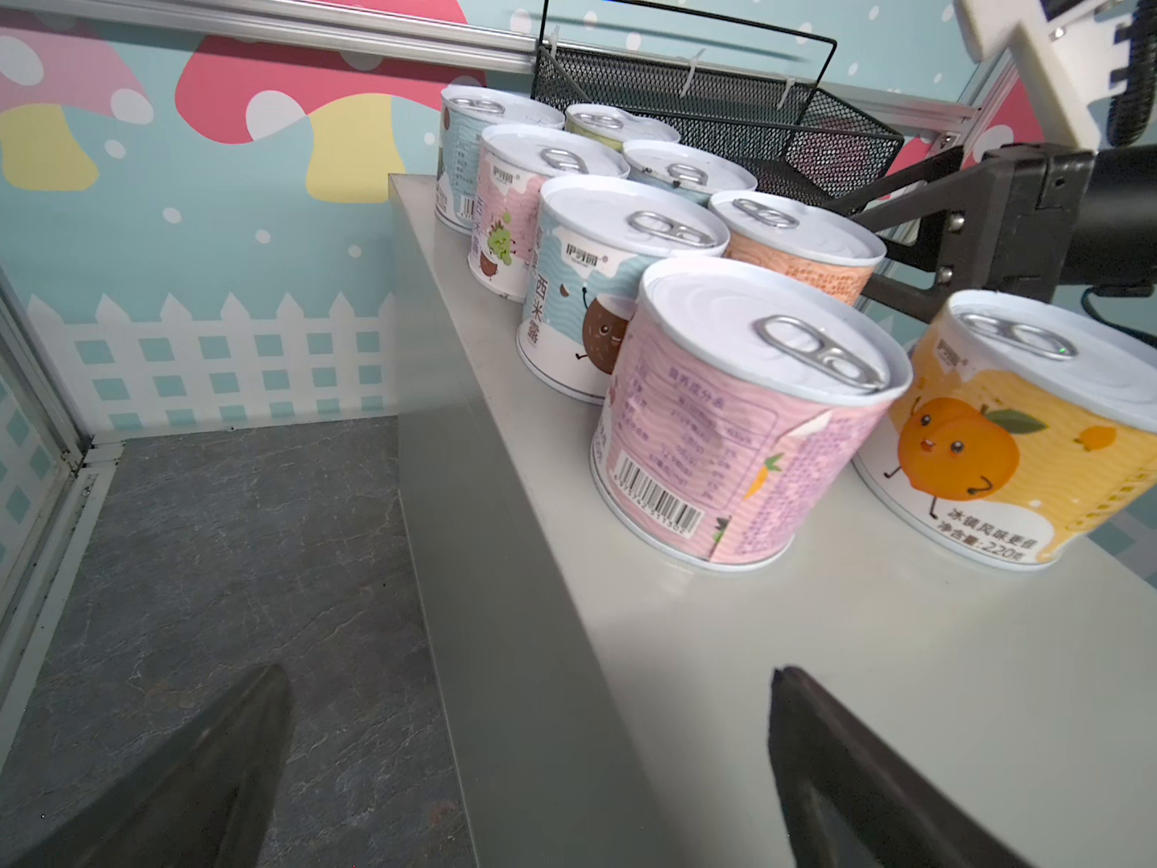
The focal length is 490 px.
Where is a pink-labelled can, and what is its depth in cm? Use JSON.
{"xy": [756, 381], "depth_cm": 11.1}
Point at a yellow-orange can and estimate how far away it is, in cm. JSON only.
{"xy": [1046, 417], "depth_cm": 13.5}
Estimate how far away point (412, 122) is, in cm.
52.2
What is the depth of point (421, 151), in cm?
54.1
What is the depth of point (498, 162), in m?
0.22
